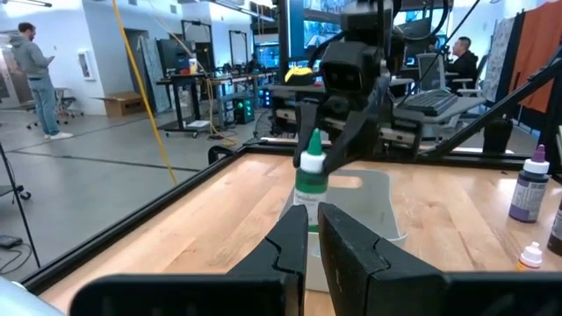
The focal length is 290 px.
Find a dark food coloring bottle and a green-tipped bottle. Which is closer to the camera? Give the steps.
Dark food coloring bottle: pixel (533, 176), depth ≈ 41.7 cm
Green-tipped bottle: pixel (311, 183), depth ≈ 28.4 cm
Comparison: 28.4 < 41.7
Closer to the camera: green-tipped bottle
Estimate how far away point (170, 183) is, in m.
2.82
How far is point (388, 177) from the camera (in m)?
0.42
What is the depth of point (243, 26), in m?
5.26
